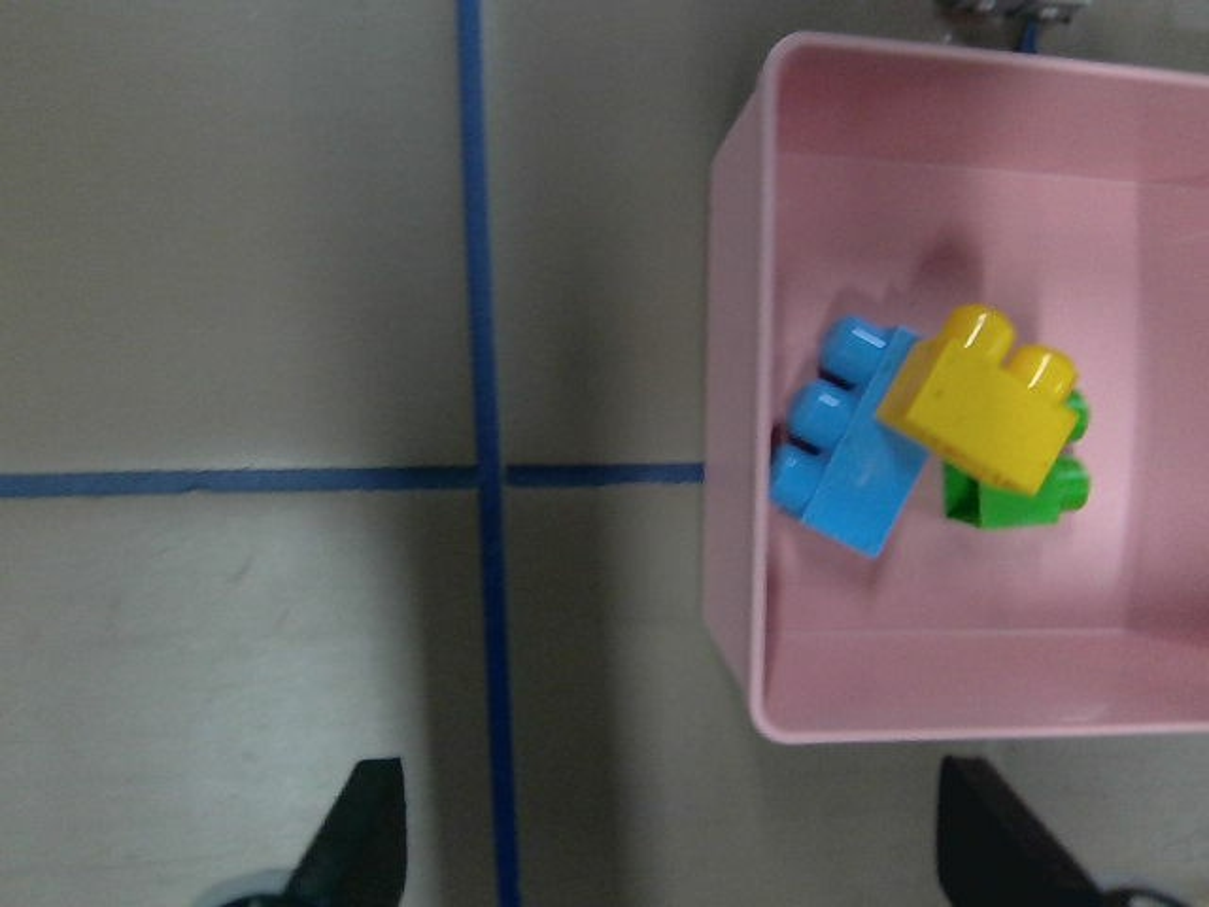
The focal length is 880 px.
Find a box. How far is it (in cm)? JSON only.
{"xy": [737, 380], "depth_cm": 33.1}
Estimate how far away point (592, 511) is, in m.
0.394
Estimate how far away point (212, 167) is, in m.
0.360
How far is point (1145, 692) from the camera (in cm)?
35.1
